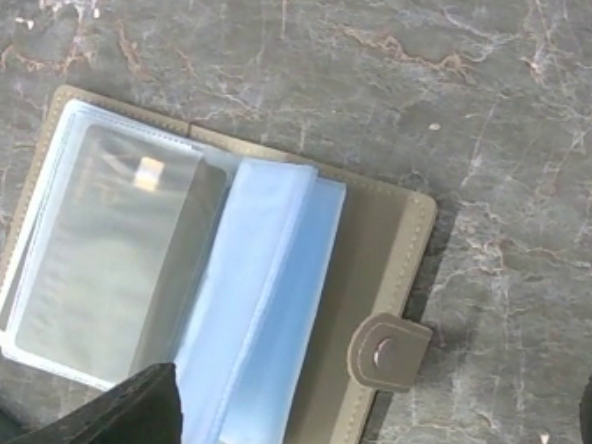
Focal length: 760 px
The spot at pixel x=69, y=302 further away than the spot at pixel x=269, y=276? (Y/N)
Y
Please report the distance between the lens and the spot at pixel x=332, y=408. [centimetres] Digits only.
24.6
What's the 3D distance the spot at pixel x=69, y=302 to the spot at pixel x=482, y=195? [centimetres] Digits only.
14.9
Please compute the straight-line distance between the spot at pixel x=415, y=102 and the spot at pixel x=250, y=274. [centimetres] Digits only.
8.3
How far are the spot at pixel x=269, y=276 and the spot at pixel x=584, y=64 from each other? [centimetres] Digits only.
12.3
